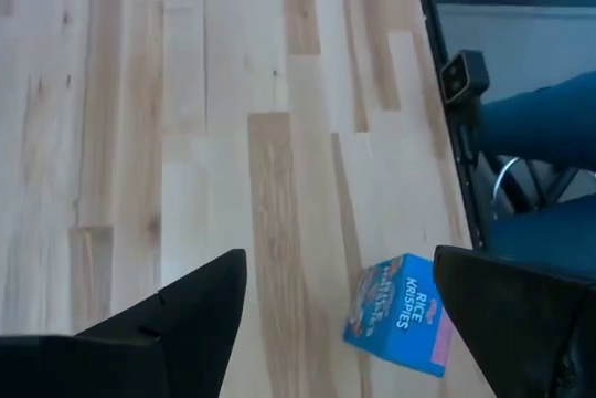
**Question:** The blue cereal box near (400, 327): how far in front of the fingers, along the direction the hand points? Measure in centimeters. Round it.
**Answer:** Roughly 10 cm.

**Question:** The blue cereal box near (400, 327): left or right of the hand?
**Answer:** I'm going with right.

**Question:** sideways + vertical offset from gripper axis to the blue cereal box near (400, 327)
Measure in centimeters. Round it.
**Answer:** Move the gripper 5 cm to the right and 10 cm down.

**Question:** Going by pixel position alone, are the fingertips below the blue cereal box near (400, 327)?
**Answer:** No.

